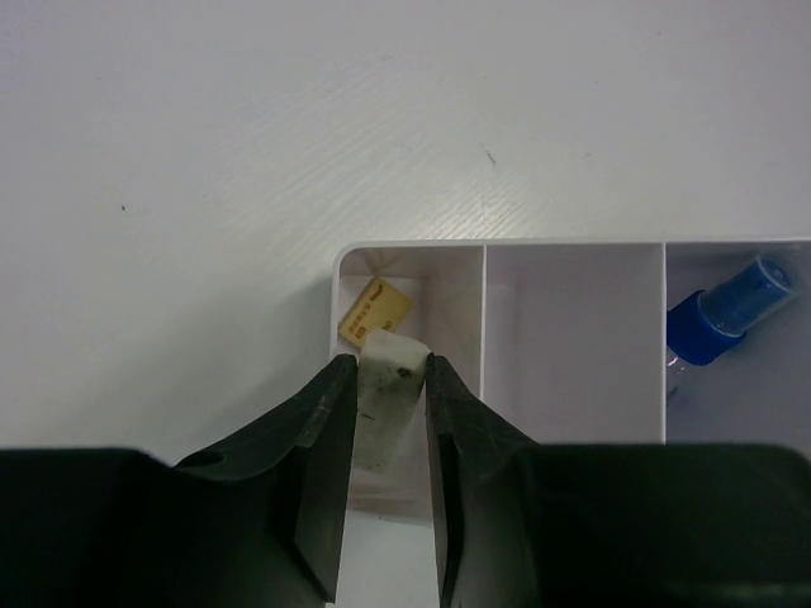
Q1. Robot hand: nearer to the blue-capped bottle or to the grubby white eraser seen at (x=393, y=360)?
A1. grubby white eraser

